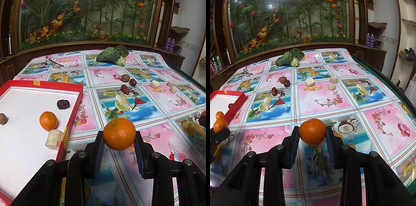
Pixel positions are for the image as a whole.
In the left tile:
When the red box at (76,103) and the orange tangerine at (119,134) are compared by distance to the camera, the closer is the orange tangerine.
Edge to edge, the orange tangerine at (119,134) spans 3.2 cm.
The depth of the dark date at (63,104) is 18.8 cm.
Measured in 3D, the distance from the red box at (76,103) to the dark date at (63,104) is 3.1 cm.
